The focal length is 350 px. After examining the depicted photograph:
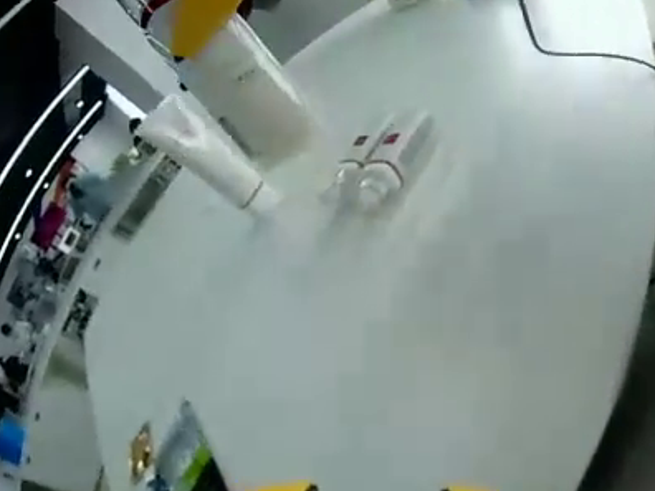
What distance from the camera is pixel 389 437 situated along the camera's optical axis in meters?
0.164

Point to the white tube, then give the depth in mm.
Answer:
(207,154), 344 mm

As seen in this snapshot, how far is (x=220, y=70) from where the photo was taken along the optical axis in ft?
0.491

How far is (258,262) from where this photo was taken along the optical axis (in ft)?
1.175

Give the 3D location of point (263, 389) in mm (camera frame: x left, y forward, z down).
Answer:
(51, 245, 105)

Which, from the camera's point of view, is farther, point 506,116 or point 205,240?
point 205,240

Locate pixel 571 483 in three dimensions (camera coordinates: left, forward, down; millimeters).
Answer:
(-103, 95, 97)

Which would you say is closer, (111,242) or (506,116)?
(506,116)

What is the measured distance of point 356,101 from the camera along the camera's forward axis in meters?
0.485

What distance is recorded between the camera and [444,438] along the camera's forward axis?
0.146 m

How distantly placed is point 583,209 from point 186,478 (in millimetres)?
372

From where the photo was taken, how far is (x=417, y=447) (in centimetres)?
15.1

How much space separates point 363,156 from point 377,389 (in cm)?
19.9

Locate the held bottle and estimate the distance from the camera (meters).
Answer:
(248, 80), 0.154 meters

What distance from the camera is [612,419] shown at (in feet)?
0.330

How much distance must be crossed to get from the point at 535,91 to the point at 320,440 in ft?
1.149

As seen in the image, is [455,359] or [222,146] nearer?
[455,359]

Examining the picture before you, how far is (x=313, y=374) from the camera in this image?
224 mm
